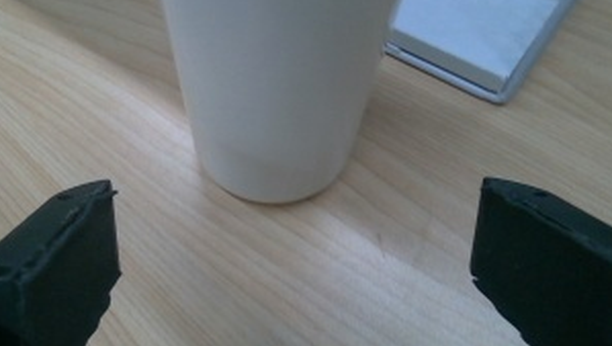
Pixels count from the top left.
What distance is there between point (531,121) and point (283,328)? In centimetres, please. Round it. Spell it out. Fourteen centimetres.
How far into the scene is point (283,328), counting from the camera? In centimetres, please. Round it. Spell it out. Fifteen centimetres.
How far off is point (330,113) from whoever took this picture? In centimetres, please. Round it. Spell it out. Fourteen centimetres.
Compare the depth of point (531,121) and point (189,258). Which is farther? Point (531,121).
Given 7 centimetres, is point (342,338) nearer the camera than that? Write 1 for yes and 0 for no. 0
